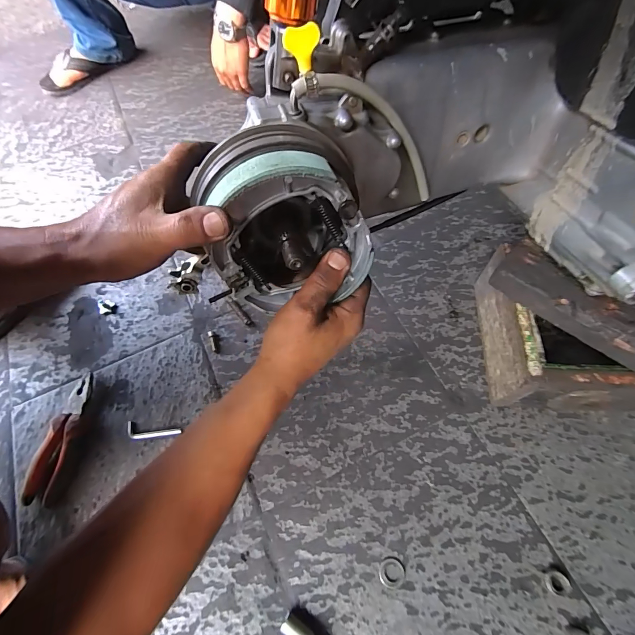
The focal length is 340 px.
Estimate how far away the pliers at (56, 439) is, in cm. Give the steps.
Edges: (90, 372), (39, 500)
True size across the view ≈ 19.7 cm
Apparent size = sqrt((90 - 39)^2 + (500 - 372)^2) = 138 px
Distance from the camera = focal length * true size / apparent size = 340 * 19.7 / 138 = 48.5 cm
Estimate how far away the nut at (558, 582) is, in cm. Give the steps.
Edges: (545, 582), (570, 582)
True size across the view ≈ 2.8 cm
Apparent size = 570 - 545 = 25 px
Distance from the camera = focal length * true size / apparent size = 340 * 2.8 / 25 = 38.1 cm
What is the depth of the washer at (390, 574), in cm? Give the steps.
Edges: (392, 556), (392, 589)
True size across the view ≈ 3.8 cm
Apparent size = 589 - 556 = 33 px
Distance from the camera = focal length * true size / apparent size = 340 * 3.8 / 33 = 39.2 cm
